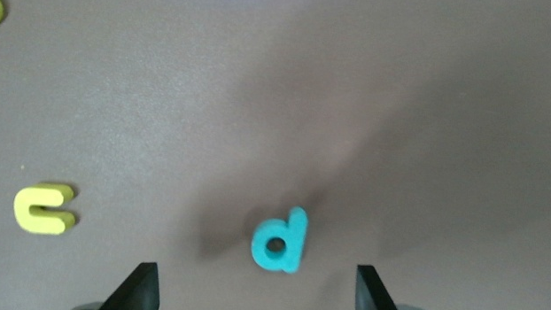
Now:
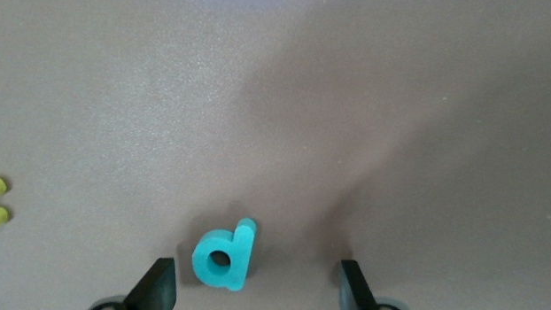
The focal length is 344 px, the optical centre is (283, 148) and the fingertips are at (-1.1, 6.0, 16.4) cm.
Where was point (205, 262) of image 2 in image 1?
[263, 248]
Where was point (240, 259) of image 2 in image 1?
[295, 244]
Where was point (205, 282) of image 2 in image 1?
[264, 266]
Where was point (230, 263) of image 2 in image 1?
[286, 248]
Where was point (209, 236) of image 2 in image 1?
[266, 224]
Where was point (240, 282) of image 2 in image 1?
[295, 264]
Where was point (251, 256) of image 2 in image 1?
[305, 241]
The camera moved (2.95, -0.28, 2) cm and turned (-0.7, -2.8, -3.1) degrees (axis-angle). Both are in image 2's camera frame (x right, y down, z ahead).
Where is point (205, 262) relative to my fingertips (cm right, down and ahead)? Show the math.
Match in image 1: (263, 248)
Lens distortion: small
With the camera's turn undone = (263, 248) rotated by (0.7, 2.8, 3.1) degrees = (275, 242)
Shift in x = 275 - 205 = 70 px
Pixels from centre = 275 - 283 = -8 px
Depth = (focal length · move right - pixels from centre · move ahead) / shift = (344 · 2.95 - (-8) · 2) / 70 = (1014.8 - (-16)) / 70 = 1030.8 / 70 = 14.7 cm
Right of the camera = (x - centre x) · depth / focal length = (205 - 283) · 14.7 / 344 = -3.3 cm
Down from the camera = (y - centre y) · depth / focal length = (262 - 148) · 14.7 / 344 = 4.9 cm
From the fingertips = (right, down, depth) - fingertips = (-3.3, 4.9, 14.7) - (-1.1, 6.0, 16.4) = (-2.2, -1.1, -1.7) cm
Is that point where the fingertips would close? maybe
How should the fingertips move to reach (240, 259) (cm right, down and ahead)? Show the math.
Match in image 1: (295, 244)
Lens distortion: small
With the camera's turn undone = (295, 244) rotated by (0.7, 2.8, 3.1) degrees = (307, 241)
Shift in x = 307 - 240 = 67 px
Pixels from centre = 307 - 283 = 24 px
Depth = (focal length · move right - pixels from centre · move ahead) / shift = (344 · 2.95 - 24 · 2) / 67 = (1014.8 - 48) / 67 = 966.8 / 67 = 14.4 cm
Right of the camera = (x - centre x) · depth / focal length = (240 - 283) · 14.4 / 344 = -1.8 cm
Down from the camera = (y - centre y) · depth / focal length = (259 - 148) · 14.4 / 344 = 4.6 cm
From the fingertips = (right, down, depth) - fingertips = (-1.8, 4.6, 14.4) - (-1.1, 6.0, 16.4) = (-0.7, -1.4, -2.0) cm
Is that point where the fingertips would close? maybe
